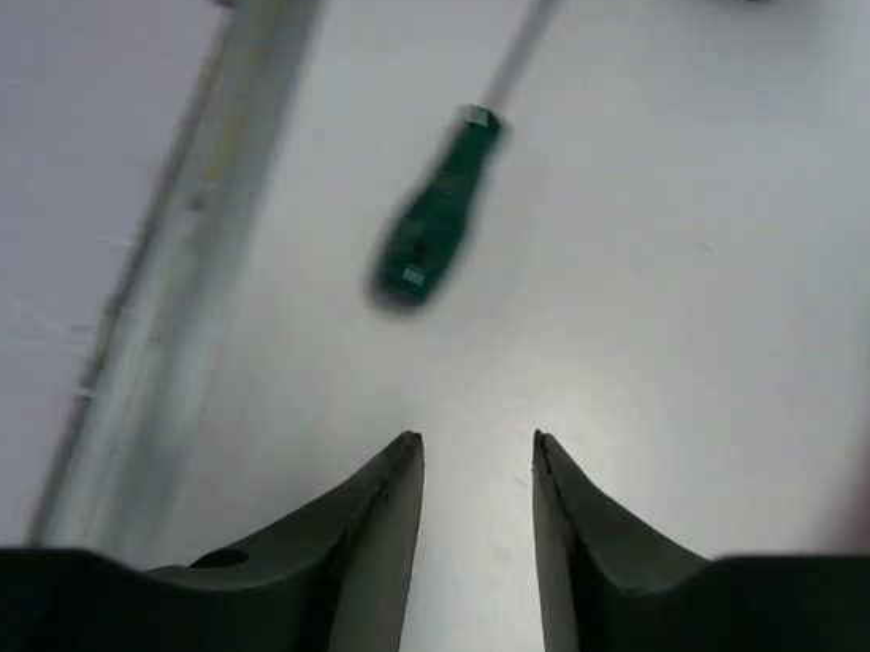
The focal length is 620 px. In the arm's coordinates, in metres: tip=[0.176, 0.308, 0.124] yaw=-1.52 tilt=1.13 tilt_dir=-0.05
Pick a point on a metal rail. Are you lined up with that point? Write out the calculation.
Metal rail: pixel (171, 291)
Spot straight below the gripper: (435, 479)
Error right in the picture ≈ -0.108 m
Error up in the picture ≈ 0.073 m
Picture right, in the arm's axes = (cos(yaw), sin(yaw)) = (cos(-1.52), sin(-1.52)) = (0.051, -0.999)
Picture up, in the arm's axes = (-sin(yaw), cos(yaw)) = (0.999, 0.051)
Move = error right × picture right + error up × picture up = -0.108 × (0.051, -0.999) + 0.073 × (0.999, 0.051) = (0.067, 0.112) m
Goal = tip + move = (0.176, 0.308) + (0.067, 0.112) = (0.243, 0.420) m
Distance to move = √(0.067² + 0.112²) = 0.131 m
Lined up (within 0.02 m)? 0.131 ≥ 0.02, so no
